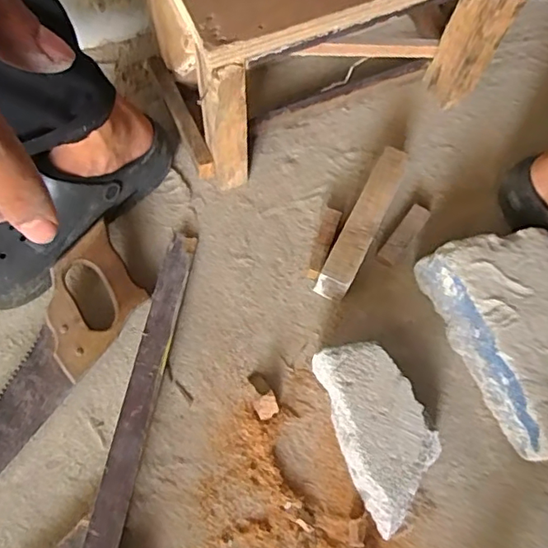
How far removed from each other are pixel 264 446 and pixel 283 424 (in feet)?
0.089

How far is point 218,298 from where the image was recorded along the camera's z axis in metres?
0.575

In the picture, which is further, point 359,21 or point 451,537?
point 451,537

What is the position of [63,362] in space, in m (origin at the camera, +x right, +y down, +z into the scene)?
(-0.207, 0.087, 0.514)

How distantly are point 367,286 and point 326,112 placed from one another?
22.8 cm

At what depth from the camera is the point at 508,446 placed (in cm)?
53.3

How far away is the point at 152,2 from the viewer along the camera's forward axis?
568 mm

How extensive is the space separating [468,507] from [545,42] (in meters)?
0.565

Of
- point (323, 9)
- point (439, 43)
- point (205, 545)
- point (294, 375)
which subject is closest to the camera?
point (323, 9)

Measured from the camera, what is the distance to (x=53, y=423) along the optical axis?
516 millimetres

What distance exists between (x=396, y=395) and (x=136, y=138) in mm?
356

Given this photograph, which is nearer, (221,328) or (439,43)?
(221,328)

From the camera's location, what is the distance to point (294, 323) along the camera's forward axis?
0.570 meters

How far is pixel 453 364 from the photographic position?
559 millimetres

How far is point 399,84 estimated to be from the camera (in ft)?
2.217

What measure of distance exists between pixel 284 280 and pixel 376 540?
0.256m

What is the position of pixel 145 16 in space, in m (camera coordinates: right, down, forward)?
(-0.161, -0.321, 0.653)

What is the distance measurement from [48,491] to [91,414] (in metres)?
0.079

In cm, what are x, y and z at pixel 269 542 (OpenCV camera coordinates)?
(-0.6, 23.9, 49.2)

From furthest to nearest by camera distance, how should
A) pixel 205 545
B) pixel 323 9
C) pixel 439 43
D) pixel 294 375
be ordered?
pixel 439 43, pixel 294 375, pixel 205 545, pixel 323 9

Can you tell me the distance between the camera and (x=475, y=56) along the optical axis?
0.589m

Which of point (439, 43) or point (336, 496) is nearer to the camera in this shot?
point (336, 496)

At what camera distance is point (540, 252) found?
53.0cm
